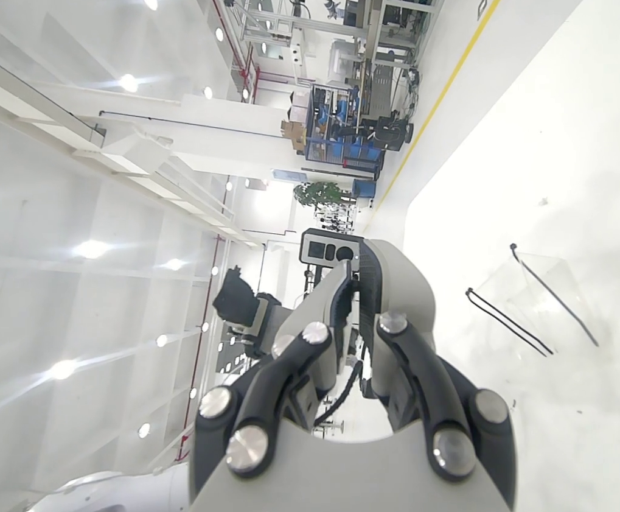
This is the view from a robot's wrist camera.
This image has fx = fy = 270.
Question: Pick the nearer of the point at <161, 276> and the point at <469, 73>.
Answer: the point at <469, 73>

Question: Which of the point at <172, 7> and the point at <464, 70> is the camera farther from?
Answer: the point at <172, 7>

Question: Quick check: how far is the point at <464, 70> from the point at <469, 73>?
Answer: 0.13 metres

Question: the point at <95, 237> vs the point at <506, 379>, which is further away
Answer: the point at <95, 237>

